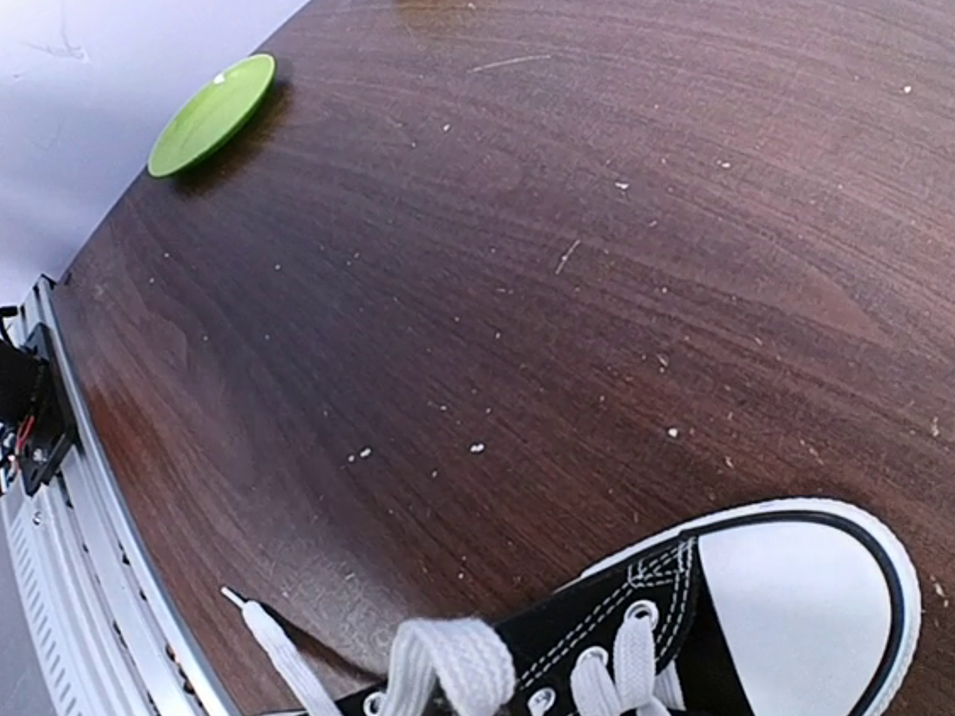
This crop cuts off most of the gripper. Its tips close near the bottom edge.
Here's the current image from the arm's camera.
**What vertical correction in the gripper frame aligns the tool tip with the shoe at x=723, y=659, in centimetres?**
down by 2.2

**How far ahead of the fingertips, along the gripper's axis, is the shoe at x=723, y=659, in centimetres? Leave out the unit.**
2.0

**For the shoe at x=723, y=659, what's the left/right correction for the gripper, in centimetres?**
right by 6.0

